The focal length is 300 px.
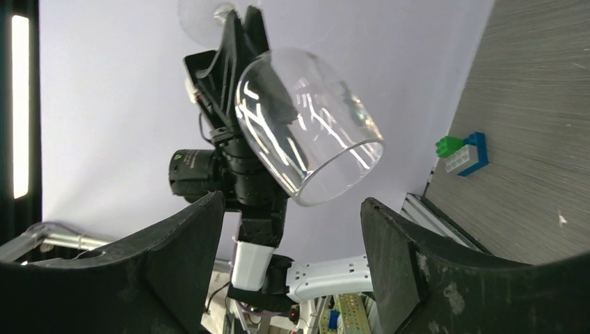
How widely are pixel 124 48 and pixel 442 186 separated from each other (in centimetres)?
77.1

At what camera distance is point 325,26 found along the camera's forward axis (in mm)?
678

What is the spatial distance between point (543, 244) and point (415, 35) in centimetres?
50.6

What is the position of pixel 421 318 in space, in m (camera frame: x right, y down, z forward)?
(0.031, 0.038, 0.075)

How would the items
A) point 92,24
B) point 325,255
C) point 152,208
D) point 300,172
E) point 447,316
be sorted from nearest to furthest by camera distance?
point 447,316 → point 300,172 → point 92,24 → point 152,208 → point 325,255

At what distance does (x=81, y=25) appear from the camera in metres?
0.652

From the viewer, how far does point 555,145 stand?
1.347ft

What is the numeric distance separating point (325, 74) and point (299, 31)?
1.909 ft

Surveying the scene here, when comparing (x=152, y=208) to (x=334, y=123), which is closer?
(x=334, y=123)

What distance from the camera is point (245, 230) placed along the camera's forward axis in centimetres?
37.7

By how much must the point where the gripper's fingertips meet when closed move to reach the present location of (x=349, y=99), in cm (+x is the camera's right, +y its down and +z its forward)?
(3.0, -5.2, 0.6)

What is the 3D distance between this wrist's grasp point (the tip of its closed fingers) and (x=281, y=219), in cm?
23.3

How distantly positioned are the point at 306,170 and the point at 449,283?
0.088 metres

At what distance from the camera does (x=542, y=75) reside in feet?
1.493

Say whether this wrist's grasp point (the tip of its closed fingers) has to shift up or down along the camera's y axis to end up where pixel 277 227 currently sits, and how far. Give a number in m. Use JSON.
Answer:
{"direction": "down", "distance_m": 0.058}

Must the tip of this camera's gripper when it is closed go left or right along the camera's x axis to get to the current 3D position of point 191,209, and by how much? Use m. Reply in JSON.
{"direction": "left", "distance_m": 0.037}

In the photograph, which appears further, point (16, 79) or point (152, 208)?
point (16, 79)

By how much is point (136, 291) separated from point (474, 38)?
0.781 m

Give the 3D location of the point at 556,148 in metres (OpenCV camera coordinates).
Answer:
(0.357, -0.027, 0.410)

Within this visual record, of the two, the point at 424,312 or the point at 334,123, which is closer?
the point at 424,312

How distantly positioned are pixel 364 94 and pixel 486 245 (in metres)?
0.411

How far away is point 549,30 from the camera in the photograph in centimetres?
45.8

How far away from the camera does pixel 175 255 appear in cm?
8.9

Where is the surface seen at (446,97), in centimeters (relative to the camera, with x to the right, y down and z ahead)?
(36.7, -17.2, 73.3)

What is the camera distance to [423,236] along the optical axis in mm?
92

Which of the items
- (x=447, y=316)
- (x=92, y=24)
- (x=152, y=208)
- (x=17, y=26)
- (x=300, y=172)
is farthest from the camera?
(x=17, y=26)

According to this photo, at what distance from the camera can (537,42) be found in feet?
1.566
